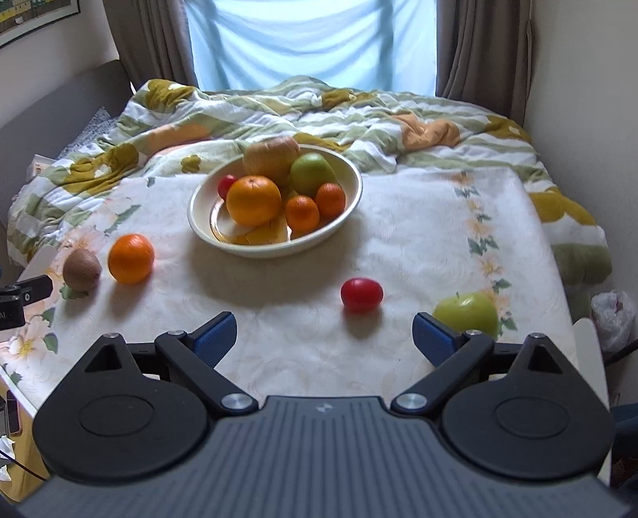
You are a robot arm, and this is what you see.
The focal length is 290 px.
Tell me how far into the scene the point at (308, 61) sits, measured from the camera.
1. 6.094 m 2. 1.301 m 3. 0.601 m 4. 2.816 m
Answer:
2
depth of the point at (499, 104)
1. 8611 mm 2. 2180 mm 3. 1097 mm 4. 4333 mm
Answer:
3
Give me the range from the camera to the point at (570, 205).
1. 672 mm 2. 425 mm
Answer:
2
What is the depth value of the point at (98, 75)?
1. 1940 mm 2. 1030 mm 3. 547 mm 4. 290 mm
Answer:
2
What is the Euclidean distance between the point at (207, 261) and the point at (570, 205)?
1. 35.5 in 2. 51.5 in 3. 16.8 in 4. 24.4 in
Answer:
4
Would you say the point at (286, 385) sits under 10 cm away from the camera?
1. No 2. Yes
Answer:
1
